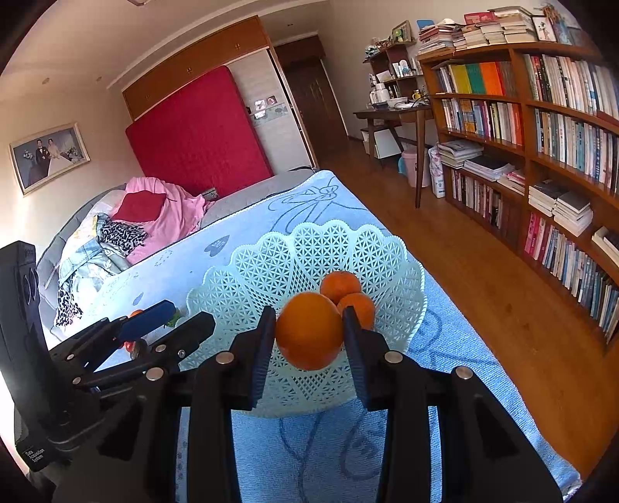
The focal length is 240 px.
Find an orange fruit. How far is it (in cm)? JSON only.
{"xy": [308, 327], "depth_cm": 11.1}
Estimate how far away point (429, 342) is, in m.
0.167
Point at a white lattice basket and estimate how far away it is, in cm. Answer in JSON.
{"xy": [265, 273], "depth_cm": 27.7}
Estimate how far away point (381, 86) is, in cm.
171.1
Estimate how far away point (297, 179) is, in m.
1.896
